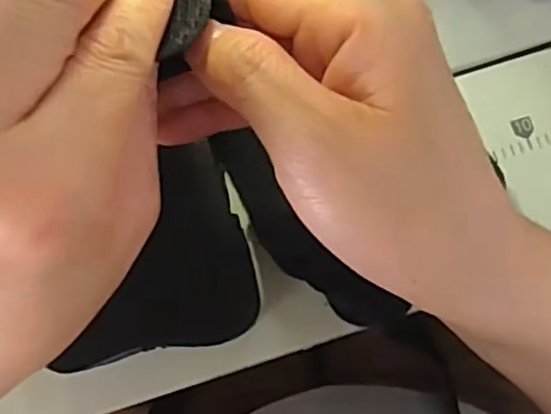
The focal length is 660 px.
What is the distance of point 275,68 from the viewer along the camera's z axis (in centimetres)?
17.1

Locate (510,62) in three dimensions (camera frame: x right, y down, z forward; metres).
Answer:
(0.130, -0.080, 0.357)

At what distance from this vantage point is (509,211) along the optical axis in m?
0.185

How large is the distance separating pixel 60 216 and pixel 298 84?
0.069m

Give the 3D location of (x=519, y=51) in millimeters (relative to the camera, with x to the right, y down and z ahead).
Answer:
(134, -86, 356)

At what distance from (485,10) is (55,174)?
0.949 ft

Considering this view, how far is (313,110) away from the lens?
16.7 centimetres

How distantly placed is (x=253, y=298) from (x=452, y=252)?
0.618 feet

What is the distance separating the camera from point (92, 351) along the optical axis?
11.66 inches

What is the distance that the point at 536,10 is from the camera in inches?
13.98

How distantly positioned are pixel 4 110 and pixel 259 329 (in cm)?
23.5

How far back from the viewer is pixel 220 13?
188 mm

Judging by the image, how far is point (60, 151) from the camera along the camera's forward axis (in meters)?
0.139

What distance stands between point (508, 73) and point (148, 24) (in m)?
0.251

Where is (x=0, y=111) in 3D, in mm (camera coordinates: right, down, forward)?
(-55, -20, 134)

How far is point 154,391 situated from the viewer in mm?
348

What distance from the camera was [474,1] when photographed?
355 millimetres

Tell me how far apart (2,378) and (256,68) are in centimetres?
10.4
